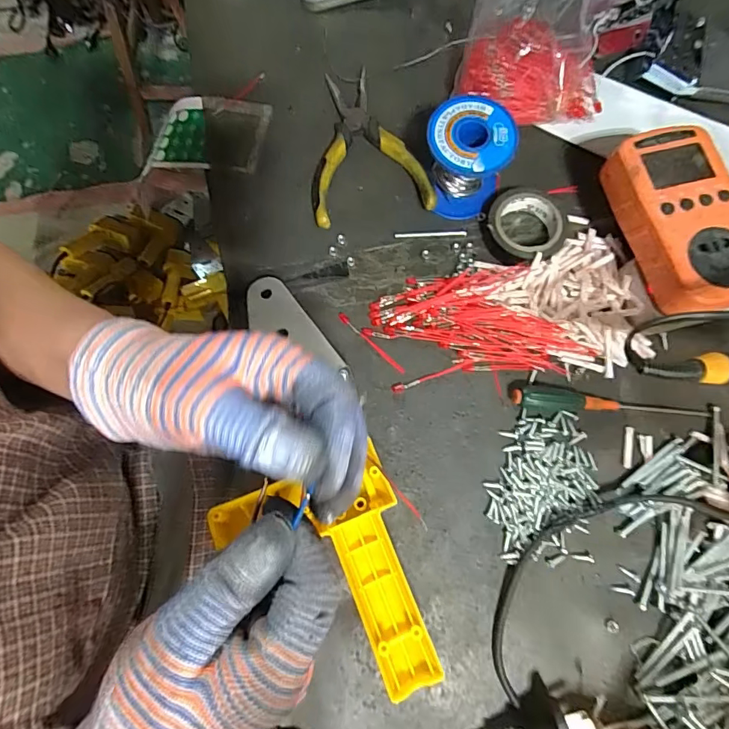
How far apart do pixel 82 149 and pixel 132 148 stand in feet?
0.476

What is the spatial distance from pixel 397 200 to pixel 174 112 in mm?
217

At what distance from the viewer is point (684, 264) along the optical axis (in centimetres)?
28.8

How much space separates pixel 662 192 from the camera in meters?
0.298

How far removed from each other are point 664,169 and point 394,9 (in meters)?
0.291

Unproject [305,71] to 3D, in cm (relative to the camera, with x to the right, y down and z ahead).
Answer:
(-5.2, -26.0, 40.1)

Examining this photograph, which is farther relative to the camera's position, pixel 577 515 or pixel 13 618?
pixel 577 515

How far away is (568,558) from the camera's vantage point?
309 millimetres

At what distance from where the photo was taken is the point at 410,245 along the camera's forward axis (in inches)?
14.31

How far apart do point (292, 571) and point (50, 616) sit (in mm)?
126

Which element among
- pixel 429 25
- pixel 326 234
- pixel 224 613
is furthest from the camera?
pixel 429 25

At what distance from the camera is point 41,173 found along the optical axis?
1250mm

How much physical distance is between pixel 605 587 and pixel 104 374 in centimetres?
33.3

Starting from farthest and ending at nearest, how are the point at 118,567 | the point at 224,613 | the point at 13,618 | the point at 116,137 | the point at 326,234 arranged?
the point at 116,137, the point at 326,234, the point at 118,567, the point at 13,618, the point at 224,613

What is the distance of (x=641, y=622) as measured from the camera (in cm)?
29.8

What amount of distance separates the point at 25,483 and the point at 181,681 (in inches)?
5.39

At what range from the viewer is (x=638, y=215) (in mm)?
307

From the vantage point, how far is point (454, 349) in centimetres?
33.8

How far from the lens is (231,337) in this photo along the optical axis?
8.00 inches

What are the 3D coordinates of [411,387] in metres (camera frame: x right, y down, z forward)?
(0.035, 0.017, 0.333)

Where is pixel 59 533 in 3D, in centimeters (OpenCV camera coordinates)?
(-15.1, 8.4, 22.3)

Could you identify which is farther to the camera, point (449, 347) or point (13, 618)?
point (449, 347)

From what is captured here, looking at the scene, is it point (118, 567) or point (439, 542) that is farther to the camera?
point (439, 542)
